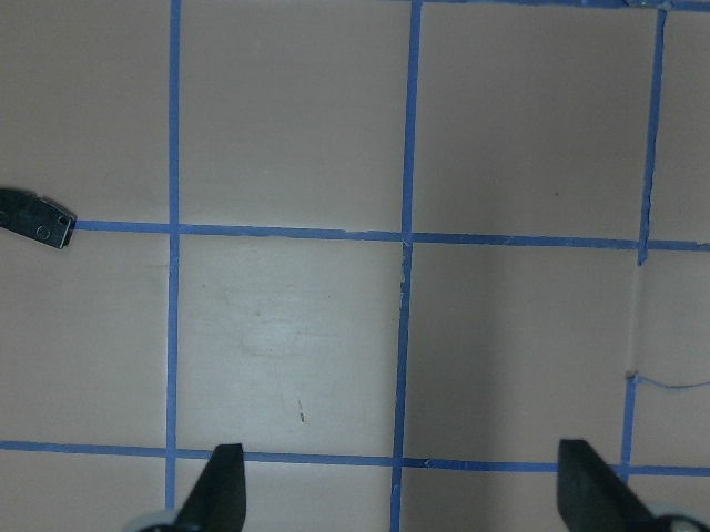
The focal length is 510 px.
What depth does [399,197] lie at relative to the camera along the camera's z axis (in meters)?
0.526

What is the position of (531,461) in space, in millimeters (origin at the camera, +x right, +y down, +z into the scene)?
(184, 205, 545)

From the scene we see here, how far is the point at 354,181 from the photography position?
525 millimetres

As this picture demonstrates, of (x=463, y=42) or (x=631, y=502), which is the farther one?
(x=463, y=42)

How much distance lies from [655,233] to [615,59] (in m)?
0.180

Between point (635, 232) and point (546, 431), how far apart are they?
0.227 m

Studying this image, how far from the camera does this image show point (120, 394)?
54.4 cm

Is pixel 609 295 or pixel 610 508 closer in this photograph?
pixel 610 508

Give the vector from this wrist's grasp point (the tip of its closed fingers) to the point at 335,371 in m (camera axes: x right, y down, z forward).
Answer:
(-0.036, 0.052, 0.380)

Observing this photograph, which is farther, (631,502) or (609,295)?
(609,295)

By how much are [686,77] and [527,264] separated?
0.803ft

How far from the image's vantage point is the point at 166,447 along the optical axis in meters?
0.548

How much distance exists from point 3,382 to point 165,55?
38.3 cm

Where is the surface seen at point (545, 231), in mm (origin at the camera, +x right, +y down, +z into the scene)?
(192, -38, 528)

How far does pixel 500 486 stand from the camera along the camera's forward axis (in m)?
0.547

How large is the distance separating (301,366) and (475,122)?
308 millimetres

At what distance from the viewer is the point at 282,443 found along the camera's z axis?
54.6cm

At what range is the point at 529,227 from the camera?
527 mm

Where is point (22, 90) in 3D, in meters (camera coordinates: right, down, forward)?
(-0.341, -0.181, 0.522)

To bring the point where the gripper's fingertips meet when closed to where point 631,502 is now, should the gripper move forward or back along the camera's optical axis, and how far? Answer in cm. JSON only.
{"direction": "back", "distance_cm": 4.9}

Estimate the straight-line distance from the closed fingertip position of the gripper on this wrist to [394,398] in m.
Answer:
0.390

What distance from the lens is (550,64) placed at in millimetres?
515

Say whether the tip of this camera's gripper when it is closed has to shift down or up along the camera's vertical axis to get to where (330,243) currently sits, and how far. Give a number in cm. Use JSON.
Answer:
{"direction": "up", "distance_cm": 8.3}

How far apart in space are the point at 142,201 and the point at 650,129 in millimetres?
522

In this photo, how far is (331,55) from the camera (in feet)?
1.694
